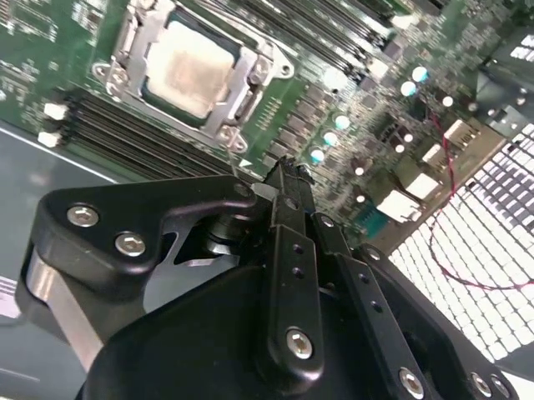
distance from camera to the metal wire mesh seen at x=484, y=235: 6.4 inches
